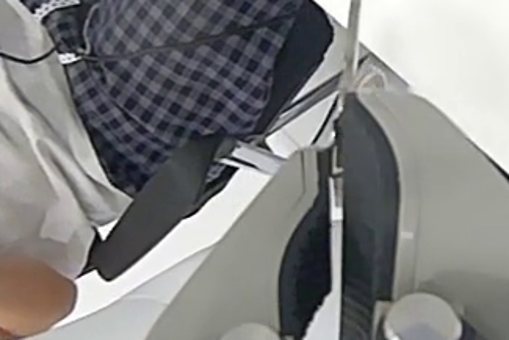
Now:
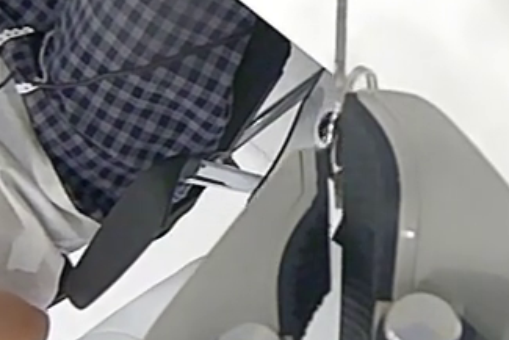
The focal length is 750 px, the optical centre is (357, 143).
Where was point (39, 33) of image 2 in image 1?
[85, 5]
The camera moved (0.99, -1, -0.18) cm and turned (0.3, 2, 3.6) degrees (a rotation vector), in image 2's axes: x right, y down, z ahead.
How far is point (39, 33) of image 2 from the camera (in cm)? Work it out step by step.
In image 1: (85, 5)
Lens distortion: small
Corrected for the turn = (85, 5) rotated by (-0.3, -2, -3.6) degrees = (47, 26)
Disparity in x = 47 − 39 = 8 px, too small to triangulate
Depth by eye ≈ 86.0 cm
